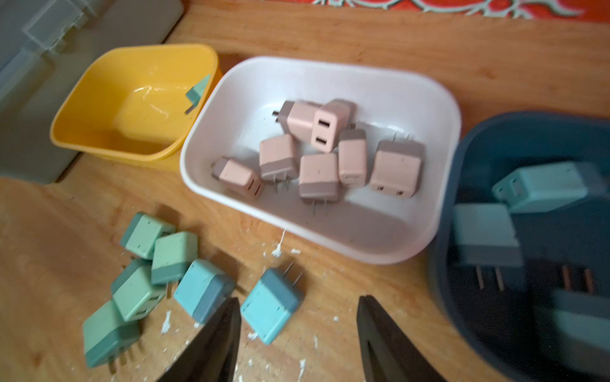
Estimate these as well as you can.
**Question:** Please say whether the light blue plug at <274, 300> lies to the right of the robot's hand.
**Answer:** No.

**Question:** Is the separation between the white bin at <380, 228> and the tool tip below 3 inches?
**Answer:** No.

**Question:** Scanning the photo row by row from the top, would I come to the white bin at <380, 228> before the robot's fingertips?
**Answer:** Yes.

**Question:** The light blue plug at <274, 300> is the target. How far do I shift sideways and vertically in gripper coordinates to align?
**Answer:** 0.9 inches to the left and 3.2 inches down.

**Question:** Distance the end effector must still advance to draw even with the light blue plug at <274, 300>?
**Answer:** 2.6 inches.

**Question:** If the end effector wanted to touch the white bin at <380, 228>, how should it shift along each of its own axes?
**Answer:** 3.2 inches to the right, 1.7 inches down and 4.4 inches forward.

